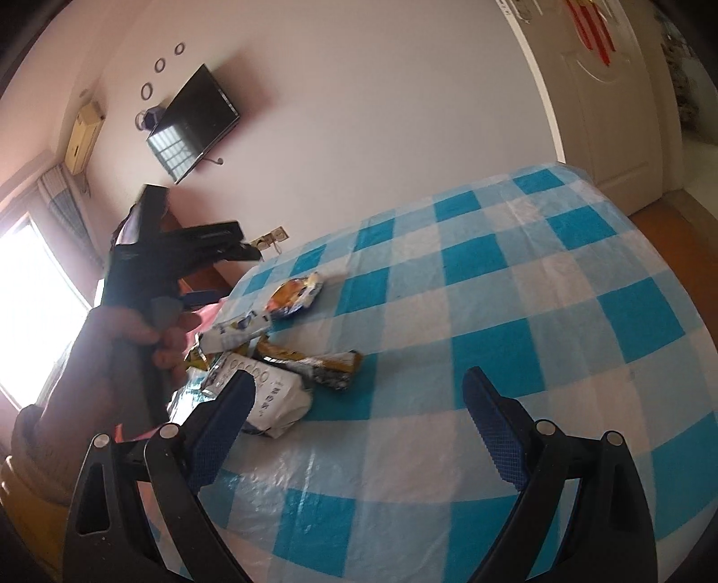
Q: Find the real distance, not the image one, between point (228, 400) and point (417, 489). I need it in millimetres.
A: around 110 mm
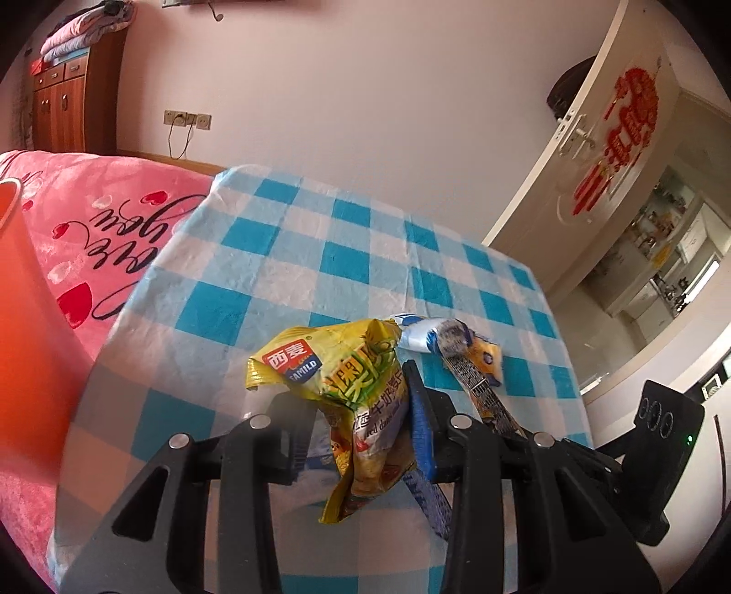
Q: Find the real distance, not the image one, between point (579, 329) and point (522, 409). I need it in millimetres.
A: around 2880 mm
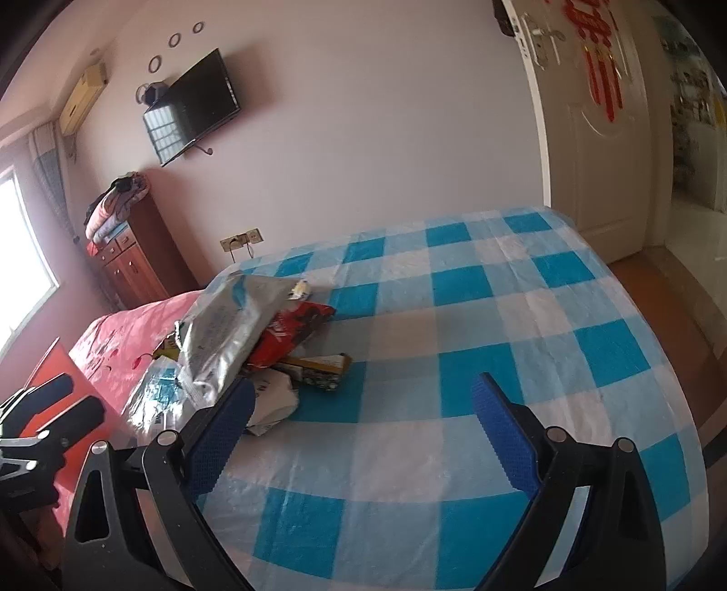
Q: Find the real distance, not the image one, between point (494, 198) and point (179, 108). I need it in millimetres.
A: around 1795 mm
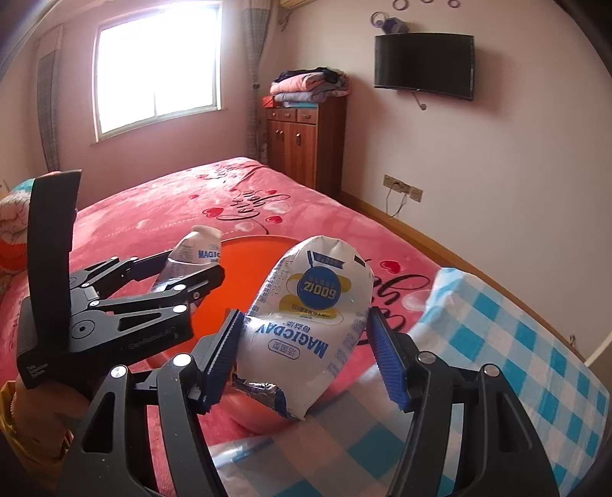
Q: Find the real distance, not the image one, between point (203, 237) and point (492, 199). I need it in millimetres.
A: around 1460 mm
